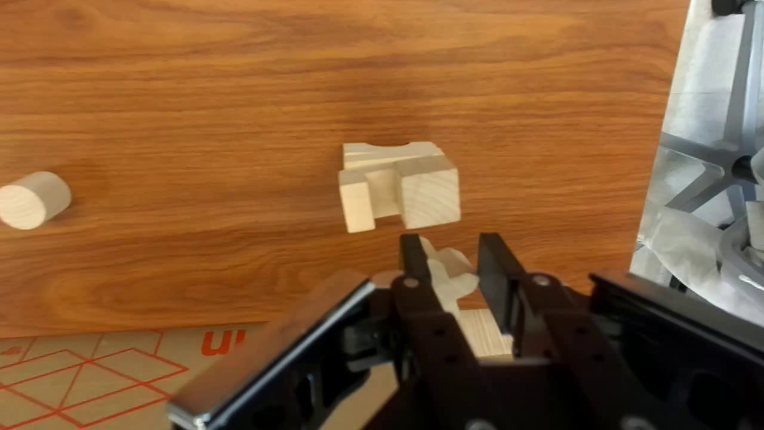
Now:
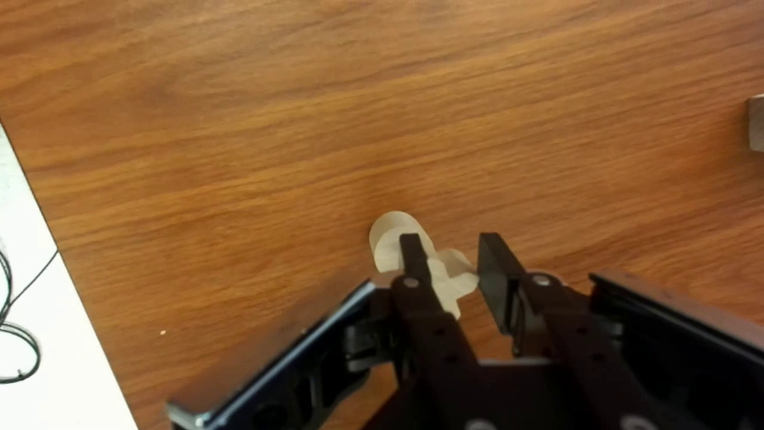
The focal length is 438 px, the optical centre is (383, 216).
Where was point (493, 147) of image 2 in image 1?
[127, 132]
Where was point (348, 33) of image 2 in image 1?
out of view
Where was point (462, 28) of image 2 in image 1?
[96, 33]
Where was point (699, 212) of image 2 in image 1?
[304, 216]
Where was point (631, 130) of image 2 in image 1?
[245, 143]
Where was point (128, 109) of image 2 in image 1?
out of view
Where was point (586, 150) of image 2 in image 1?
[207, 151]
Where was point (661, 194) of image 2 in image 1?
[272, 197]
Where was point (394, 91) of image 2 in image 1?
[37, 71]
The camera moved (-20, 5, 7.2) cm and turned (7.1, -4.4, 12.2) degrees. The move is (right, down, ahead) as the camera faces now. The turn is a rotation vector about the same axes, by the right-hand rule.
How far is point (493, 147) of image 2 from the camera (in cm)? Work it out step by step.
Match in image 1: (127, 132)
Lens distortion: small
Without the rotation = (127, 132) rotated by (-7.1, 4.4, -12.2) degrees = (166, 239)
Shift in x = 166 - 493 = -327 px
Pixels from centre = 166 - 383 = -217 px
Depth = (focal length * move right - pixels from centre * move ahead) / shift = (438 * (-20) - (-217) * 7.2) / (-327) = (-8760 - (-1562.4)) / (-327) = -7197.6 / (-327) = 22.0 cm
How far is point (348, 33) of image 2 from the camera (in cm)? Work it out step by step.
Match in image 1: out of view, so can't triangulate
Estimated depth: about 20.2 cm
